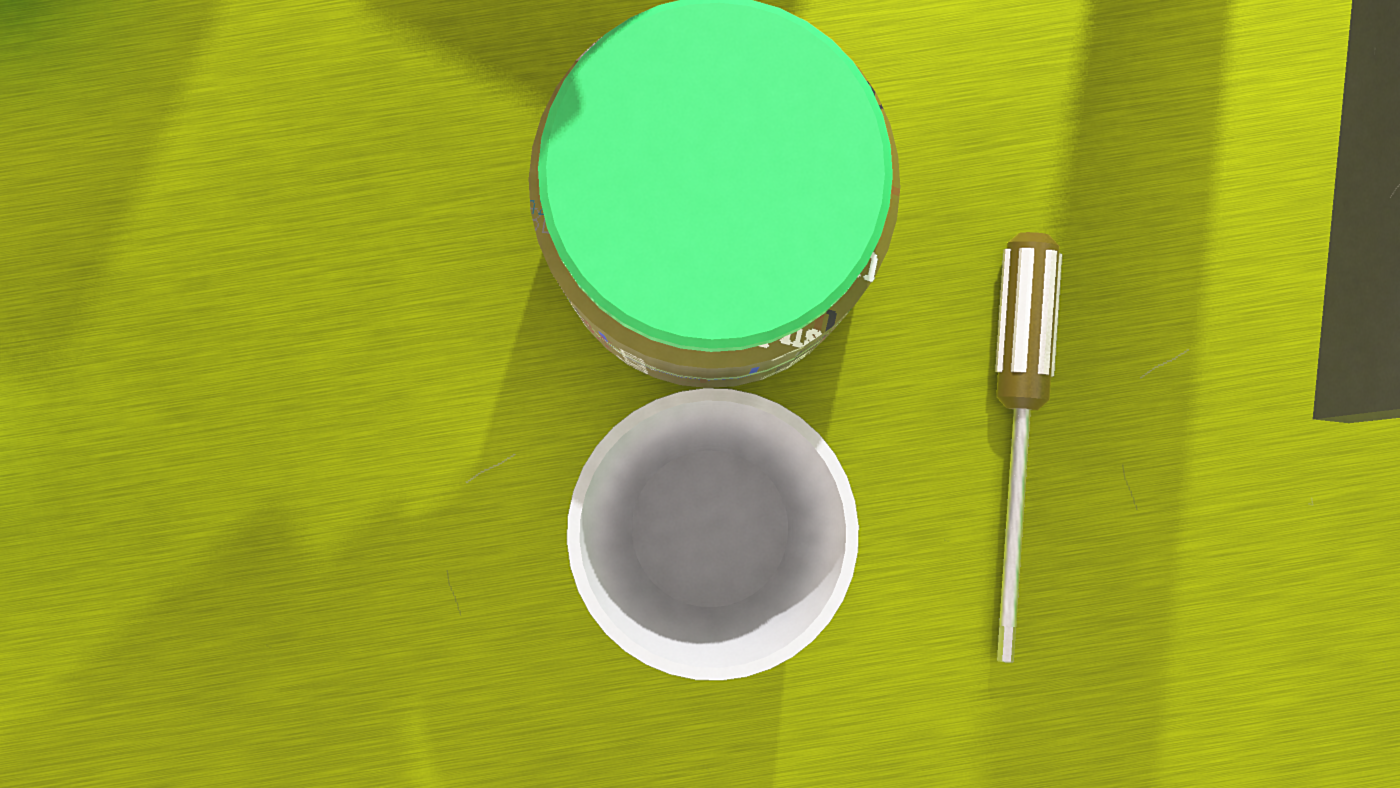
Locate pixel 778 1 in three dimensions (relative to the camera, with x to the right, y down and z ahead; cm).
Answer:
(2.3, -11.3, 61.0)

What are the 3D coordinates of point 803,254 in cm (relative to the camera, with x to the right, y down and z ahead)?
(2.4, -3.2, 48.8)

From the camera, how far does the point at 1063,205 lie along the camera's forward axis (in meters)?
0.61

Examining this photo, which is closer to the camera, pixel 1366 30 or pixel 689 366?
pixel 1366 30

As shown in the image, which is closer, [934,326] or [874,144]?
[874,144]

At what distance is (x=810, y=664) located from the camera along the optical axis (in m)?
0.60

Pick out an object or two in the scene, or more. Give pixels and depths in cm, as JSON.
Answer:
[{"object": "screwdriver", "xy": [1023, 386], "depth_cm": 59.0}]

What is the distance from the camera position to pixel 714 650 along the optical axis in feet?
1.77

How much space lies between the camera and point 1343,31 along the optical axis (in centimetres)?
61.0

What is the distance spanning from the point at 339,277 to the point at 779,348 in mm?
160

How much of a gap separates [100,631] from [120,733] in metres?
0.03

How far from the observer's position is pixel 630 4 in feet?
2.00

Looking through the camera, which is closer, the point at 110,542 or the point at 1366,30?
the point at 1366,30

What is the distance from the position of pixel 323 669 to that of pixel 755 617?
0.13 metres

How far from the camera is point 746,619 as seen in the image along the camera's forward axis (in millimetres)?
571

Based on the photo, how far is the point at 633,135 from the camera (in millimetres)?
489

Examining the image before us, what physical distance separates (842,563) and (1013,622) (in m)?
0.09

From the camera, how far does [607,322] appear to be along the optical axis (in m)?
0.51
